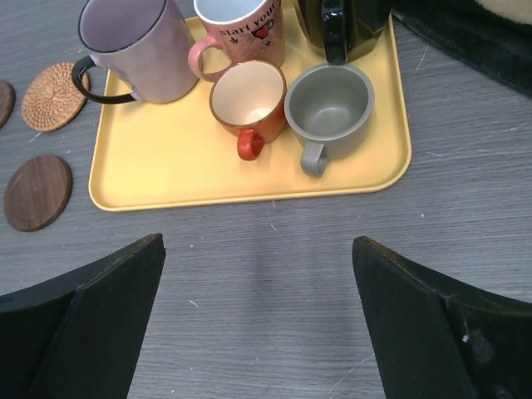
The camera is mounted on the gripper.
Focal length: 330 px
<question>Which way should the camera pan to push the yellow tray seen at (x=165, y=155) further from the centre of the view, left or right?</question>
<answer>right</answer>
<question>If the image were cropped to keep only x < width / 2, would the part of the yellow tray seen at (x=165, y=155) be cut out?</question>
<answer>no</answer>
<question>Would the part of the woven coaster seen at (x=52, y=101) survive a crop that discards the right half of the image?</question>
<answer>yes</answer>
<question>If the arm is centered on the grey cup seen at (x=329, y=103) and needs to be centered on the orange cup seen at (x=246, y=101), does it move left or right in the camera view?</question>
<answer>left</answer>
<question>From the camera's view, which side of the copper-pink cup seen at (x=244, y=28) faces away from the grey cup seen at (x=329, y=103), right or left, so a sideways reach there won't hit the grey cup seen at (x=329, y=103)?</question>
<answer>left</answer>
